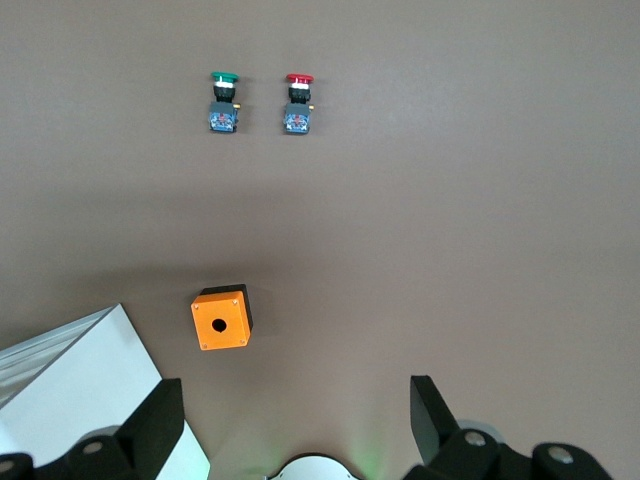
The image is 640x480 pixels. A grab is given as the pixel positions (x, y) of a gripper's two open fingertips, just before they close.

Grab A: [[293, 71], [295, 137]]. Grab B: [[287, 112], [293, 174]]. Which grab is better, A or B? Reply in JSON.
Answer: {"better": "A", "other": "finger_hits_object"}

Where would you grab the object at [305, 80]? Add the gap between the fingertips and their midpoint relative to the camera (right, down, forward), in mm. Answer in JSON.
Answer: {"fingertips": [[279, 103], [319, 106]], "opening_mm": 57, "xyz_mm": [-32, -195, 551]}

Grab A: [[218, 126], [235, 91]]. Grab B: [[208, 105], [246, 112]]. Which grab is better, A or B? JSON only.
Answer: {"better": "B", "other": "too_narrow"}

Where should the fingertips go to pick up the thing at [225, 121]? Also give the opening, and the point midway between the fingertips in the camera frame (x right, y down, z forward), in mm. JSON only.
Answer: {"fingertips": [[207, 100], [247, 106]], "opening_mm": 56, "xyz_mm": [-134, -197, 549]}

